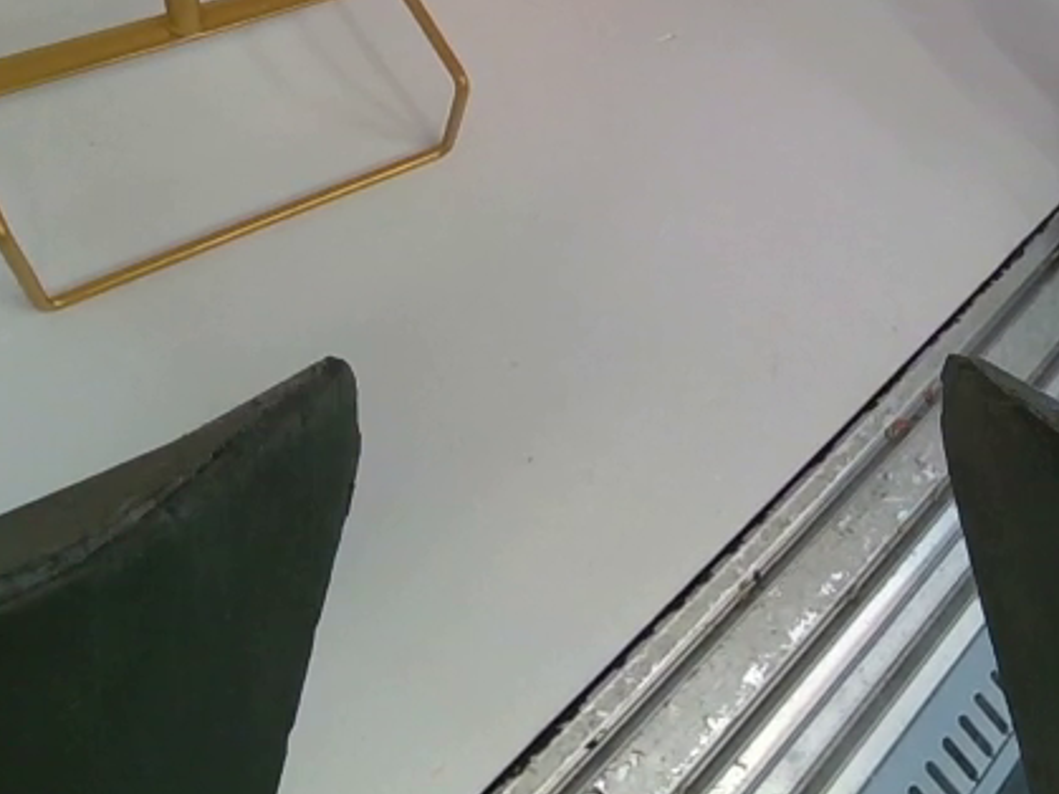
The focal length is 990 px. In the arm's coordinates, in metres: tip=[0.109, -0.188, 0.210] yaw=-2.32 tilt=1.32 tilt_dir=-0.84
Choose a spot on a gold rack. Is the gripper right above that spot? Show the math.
Gold rack: pixel (190, 18)
Going straight down, the gripper lands at: (449, 563)
Offset right in the image ≈ -0.103 m
Offset up in the image ≈ 0.157 m
Image right, in the arm's axes = (cos(yaw), sin(yaw)) = (cos(-2.32), sin(-2.32)) = (-0.681, -0.732)
Image up, in the arm's axes = (-sin(yaw), cos(yaw)) = (0.732, -0.681)
Move = offset right × image right + offset up × image up = -0.103 × (-0.681, -0.732) + 0.157 × (0.732, -0.681) = (0.185, -0.032) m
Goal = tip + move = (0.109, -0.188) + (0.185, -0.032) = (0.294, -0.220) m
Length of the move = √(0.185² + (-0.032)²) = 0.188 m
Lined up (within 0.02 m)? 0.188 ≥ 0.02, so no
